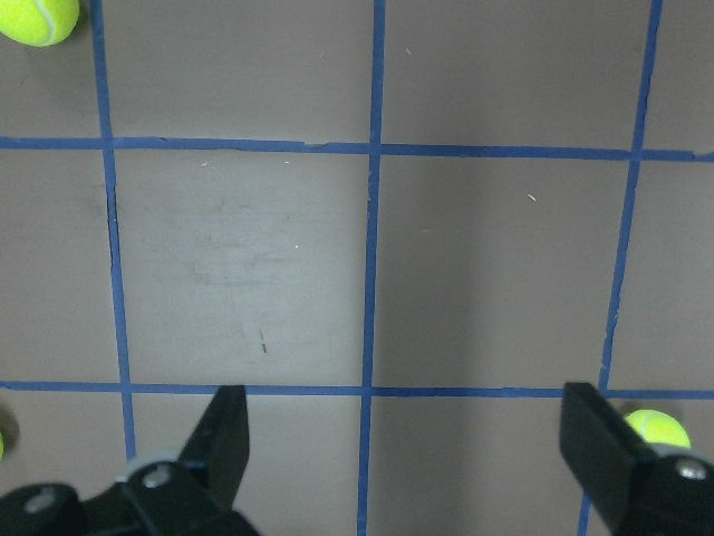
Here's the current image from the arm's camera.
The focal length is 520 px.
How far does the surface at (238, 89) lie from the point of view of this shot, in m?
0.459 meters
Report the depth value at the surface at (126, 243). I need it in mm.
489 millimeters
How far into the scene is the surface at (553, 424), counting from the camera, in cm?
54.2 centimeters
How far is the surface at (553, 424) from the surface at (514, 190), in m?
0.249 meters
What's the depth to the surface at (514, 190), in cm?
48.4 centimeters
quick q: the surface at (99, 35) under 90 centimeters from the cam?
yes
